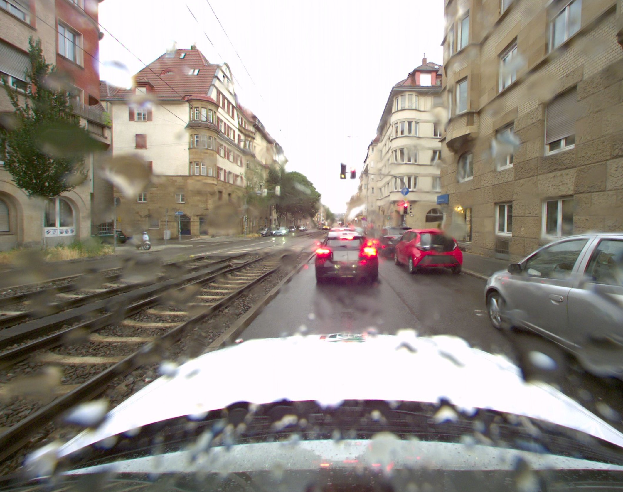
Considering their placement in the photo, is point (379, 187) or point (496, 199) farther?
point (379, 187)

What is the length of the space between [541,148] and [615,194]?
10.4ft

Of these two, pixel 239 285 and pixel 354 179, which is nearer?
pixel 239 285

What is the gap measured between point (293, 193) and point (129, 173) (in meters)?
27.4

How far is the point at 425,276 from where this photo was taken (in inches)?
333

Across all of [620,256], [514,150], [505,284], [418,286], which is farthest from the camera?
[514,150]

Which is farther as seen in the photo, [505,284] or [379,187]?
[379,187]

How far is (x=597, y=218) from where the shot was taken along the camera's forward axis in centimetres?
675

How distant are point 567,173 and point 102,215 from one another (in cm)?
4677

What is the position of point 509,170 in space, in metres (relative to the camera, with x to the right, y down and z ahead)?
(7.94, -2.95, 10.48)

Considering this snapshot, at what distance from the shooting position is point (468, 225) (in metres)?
17.7

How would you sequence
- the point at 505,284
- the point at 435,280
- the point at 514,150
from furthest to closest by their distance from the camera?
1. the point at 514,150
2. the point at 435,280
3. the point at 505,284

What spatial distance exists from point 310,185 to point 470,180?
6569cm

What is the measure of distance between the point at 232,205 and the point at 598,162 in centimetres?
4177

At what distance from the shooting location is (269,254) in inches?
610

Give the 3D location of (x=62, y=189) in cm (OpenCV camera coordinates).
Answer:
(-1075, -249, 1344)

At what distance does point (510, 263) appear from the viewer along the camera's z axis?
364 cm

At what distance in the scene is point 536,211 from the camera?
9039 mm

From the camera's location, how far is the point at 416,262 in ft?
28.9

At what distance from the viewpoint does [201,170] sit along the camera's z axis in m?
35.2

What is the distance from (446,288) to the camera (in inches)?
335

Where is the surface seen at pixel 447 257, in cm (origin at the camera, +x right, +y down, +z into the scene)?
(429, 36, 859)

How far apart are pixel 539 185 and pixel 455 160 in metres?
7.61
